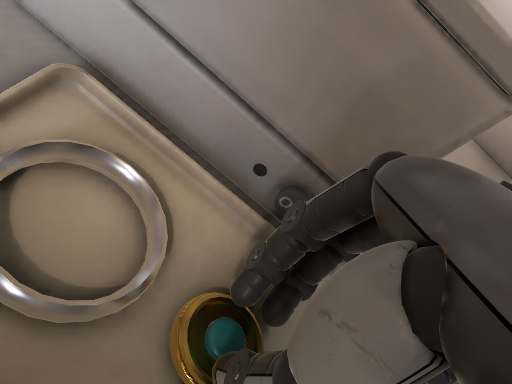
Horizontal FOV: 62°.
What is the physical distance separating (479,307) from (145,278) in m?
0.11

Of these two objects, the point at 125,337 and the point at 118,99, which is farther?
the point at 118,99

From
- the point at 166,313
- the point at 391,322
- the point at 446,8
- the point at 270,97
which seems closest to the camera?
the point at 391,322

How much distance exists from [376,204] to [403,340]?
0.120ft

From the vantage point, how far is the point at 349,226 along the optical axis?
0.13 m

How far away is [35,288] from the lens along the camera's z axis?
0.14 metres

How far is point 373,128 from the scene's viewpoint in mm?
171

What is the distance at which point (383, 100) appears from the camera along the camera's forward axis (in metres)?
0.16

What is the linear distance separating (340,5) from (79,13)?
4.36 inches

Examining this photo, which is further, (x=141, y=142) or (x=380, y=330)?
(x=141, y=142)

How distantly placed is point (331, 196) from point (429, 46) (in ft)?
0.21

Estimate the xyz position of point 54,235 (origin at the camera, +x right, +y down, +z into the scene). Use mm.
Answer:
(-69, 15, 147)

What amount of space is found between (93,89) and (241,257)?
0.317 feet

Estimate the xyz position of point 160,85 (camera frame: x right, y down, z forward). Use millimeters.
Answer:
(-43, -48, 192)

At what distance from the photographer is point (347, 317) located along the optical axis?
0.255 feet

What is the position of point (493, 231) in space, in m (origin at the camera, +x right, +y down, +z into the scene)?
(0.038, 0.006, 0.068)

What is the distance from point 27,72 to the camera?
0.18m

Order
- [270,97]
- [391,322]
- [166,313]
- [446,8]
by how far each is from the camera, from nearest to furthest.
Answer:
[391,322]
[446,8]
[166,313]
[270,97]

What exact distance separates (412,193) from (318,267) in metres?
0.07

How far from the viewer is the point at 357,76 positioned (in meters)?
0.16

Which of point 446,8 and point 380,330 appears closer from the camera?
point 380,330

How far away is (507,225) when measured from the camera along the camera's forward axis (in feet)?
0.22

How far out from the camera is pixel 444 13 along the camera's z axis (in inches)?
5.43
